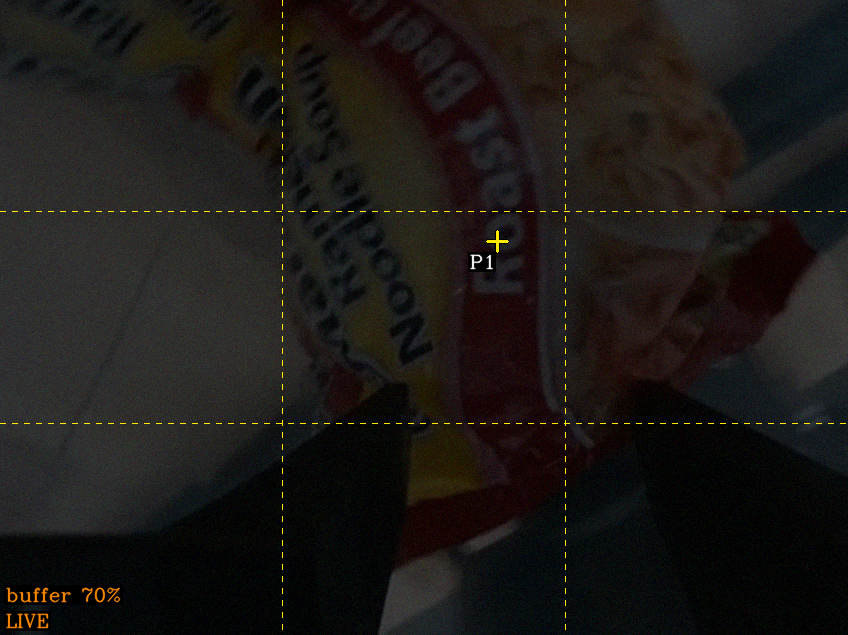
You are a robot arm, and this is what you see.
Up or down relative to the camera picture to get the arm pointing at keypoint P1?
up
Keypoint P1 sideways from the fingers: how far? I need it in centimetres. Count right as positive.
-0.7
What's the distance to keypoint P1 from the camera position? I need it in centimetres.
9.5
